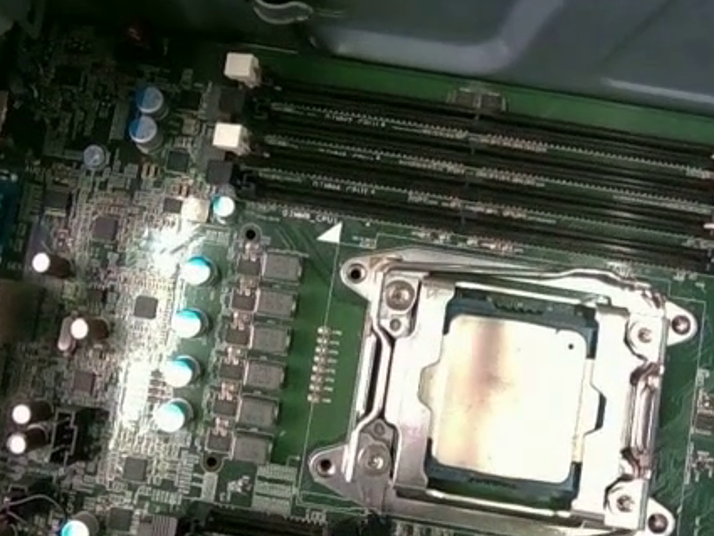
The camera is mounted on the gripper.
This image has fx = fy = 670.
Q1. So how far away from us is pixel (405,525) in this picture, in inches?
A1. Approx. 7.4 inches

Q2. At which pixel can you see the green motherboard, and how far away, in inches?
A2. (123,173), 7.6 inches

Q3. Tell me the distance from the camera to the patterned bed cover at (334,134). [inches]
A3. No patterned bed cover visible

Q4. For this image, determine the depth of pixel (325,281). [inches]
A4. Approx. 7.6 inches

